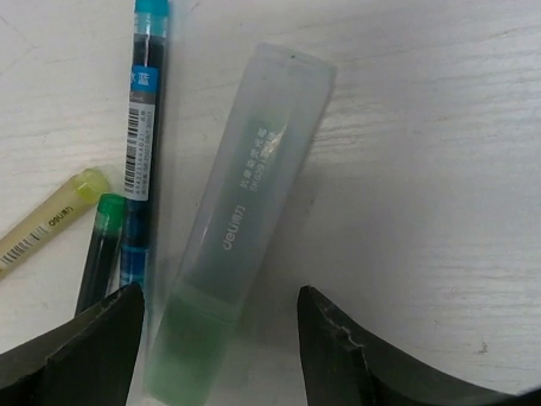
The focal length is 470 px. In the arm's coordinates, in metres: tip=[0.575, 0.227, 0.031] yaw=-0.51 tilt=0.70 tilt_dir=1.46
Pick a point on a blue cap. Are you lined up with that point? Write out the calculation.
Blue cap: pixel (156, 5)
Spot straight below the gripper: (219, 298)
Error right in the image: about -0.017 m
Error up in the image: about 0.087 m
Image right, in the arm's axes = (cos(yaw), sin(yaw)) = (cos(-0.51), sin(-0.51)) = (0.873, -0.488)
Image up, in the arm's axes = (-sin(yaw), cos(yaw)) = (0.488, 0.873)
Move = error right * image right + error up * image up = -0.017 * (0.873, -0.488) + 0.087 * (0.488, 0.873) = (0.028, 0.084) m
Target = tip + move = (0.575, 0.227) + (0.028, 0.084) = (0.603, 0.311) m
Length of the move = sqrt(0.028^2 + 0.084^2) = 0.089 m
Lined up (within 0.02 m)? 0.089 >= 0.02, so no
